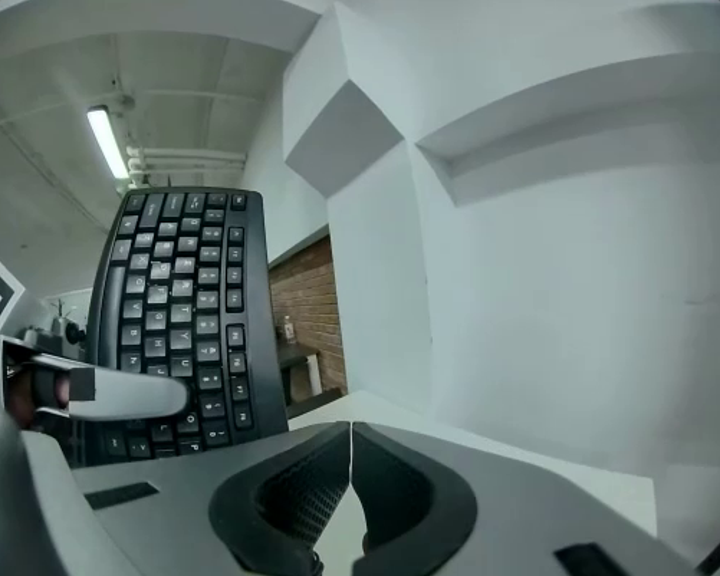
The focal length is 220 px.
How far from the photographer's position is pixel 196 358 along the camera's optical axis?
12.6cm

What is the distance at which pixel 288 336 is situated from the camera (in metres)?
1.673

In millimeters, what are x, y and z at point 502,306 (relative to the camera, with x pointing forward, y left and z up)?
(514, -377, -43)

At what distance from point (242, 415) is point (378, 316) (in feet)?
1.730

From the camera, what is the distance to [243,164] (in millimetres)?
2259

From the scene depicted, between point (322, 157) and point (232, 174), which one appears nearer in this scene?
point (322, 157)

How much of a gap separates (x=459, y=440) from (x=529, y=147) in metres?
0.722

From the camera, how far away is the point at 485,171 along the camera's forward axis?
52.1 cm

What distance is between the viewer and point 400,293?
0.558 meters

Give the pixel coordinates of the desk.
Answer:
[608,489]

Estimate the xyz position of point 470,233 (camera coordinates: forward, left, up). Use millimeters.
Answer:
(575, -312, 159)

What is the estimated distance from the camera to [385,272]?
0.596 m

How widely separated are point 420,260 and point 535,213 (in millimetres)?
313

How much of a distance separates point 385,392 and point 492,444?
0.344m

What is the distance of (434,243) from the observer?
514 mm

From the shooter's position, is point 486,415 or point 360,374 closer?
point 486,415

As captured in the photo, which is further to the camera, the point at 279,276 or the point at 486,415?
the point at 279,276

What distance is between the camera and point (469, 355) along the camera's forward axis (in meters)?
0.579
